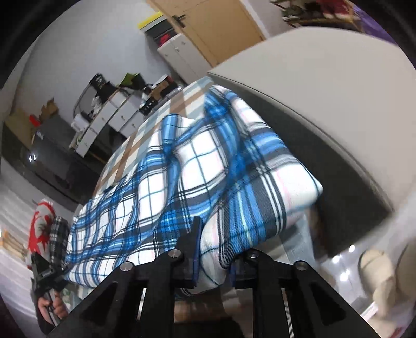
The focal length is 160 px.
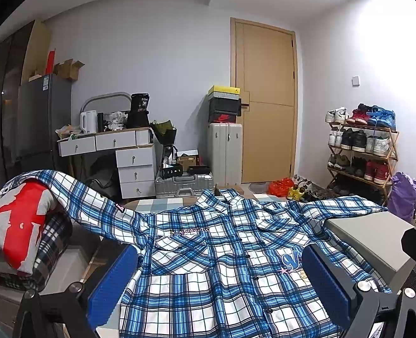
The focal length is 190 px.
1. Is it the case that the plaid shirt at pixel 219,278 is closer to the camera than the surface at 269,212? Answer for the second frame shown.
Yep
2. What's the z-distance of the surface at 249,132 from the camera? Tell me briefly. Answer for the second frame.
Roughly 2.239 meters.
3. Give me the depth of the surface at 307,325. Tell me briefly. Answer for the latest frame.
About 0.232 meters.
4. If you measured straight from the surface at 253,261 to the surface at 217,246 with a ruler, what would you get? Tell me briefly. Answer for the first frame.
Somewhere around 0.021 meters.
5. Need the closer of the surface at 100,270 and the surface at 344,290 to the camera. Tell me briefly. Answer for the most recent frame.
Going with the surface at 344,290.
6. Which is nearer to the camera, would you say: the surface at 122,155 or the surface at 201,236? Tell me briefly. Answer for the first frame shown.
The surface at 201,236, it seems.
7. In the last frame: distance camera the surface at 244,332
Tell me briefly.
Roughly 0.243 meters.
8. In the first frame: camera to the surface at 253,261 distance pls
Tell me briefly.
0.069 meters or so.
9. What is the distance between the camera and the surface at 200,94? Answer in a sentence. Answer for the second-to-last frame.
I'd say 0.383 meters.
